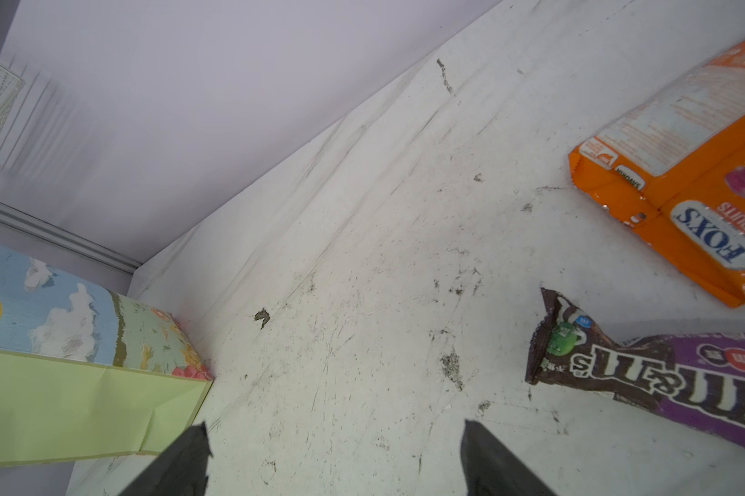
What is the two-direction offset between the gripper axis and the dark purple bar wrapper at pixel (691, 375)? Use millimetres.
Right by 181 mm, then down by 28 mm
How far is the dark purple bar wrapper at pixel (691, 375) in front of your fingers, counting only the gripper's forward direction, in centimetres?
4.9 cm
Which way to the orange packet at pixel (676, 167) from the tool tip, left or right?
Right
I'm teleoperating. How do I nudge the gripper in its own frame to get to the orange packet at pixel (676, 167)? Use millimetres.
Right by 215 mm, then up by 52 mm, then forward by 128 mm
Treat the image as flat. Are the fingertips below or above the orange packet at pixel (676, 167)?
Below
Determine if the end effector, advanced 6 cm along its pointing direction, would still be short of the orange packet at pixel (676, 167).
Yep
